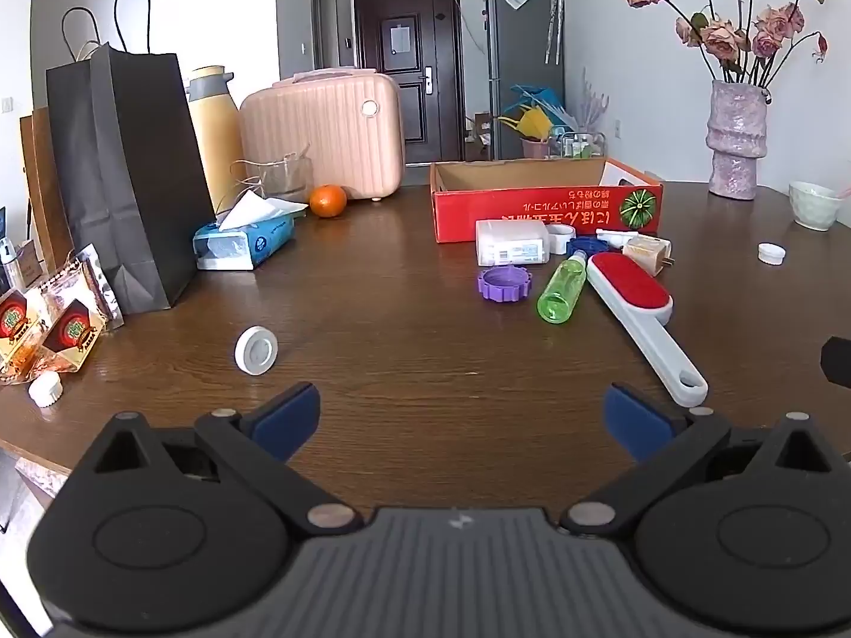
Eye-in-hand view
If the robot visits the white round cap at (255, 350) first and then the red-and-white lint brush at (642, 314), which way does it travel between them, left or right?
right
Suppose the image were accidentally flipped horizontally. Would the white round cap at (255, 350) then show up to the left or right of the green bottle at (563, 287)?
right
